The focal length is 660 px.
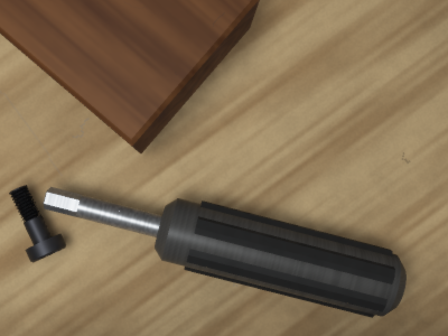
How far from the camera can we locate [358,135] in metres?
0.206

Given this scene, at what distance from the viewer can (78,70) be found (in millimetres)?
170

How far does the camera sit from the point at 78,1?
0.171 m

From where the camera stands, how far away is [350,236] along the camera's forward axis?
0.205 m

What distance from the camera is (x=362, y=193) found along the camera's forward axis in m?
0.205

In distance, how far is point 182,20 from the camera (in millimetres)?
172

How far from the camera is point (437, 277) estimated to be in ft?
0.674
